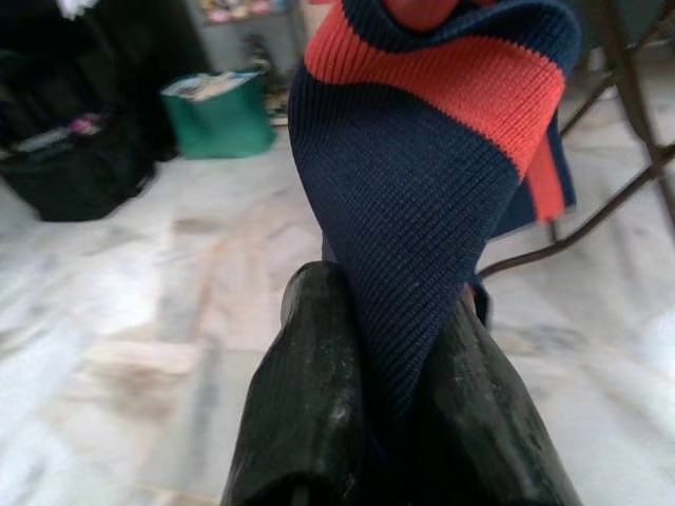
What's the distance from my viewpoint to the spot at pixel (536, 130)? Answer in a sentence.
The spot at pixel (536, 130) appears at a camera distance of 0.066 metres.

For the log: distance between the spot at pixel (25, 428) and the spot at pixel (136, 470)? Answer in a sentence.
The 3D distance between the spot at pixel (25, 428) and the spot at pixel (136, 470) comes to 0.296 metres.

Judging by depth only, is the spot at pixel (467, 42) nearer to the viewer than the spot at pixel (25, 428)? (yes/no)
yes

